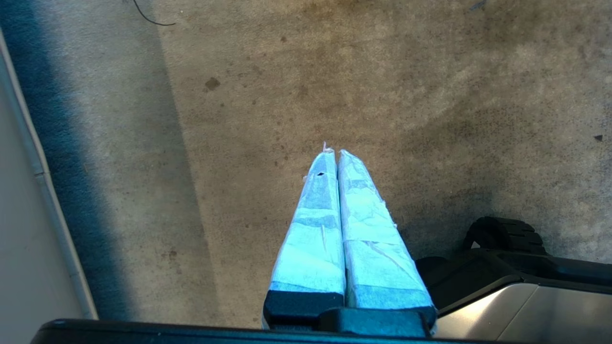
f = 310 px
The camera sees pixel (51,72) at a depth of 52.1 cm.
The camera is separated from pixel (405,161) by 54.7 cm.
Between pixel (333,143) and pixel (27,235), the object deeper in the scene is pixel (333,143).
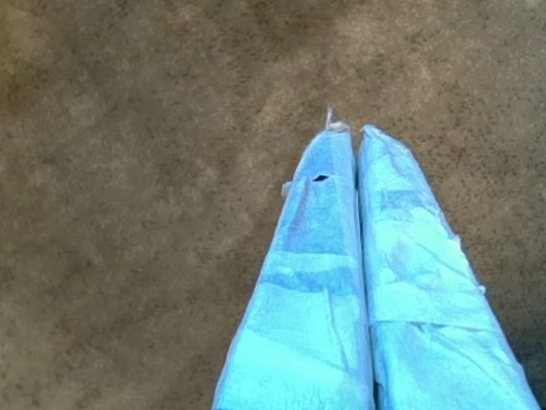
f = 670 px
The camera sees pixel (461,74) at a depth of 55.7 cm.
The camera is separated from pixel (365,40) by 55.3 cm.
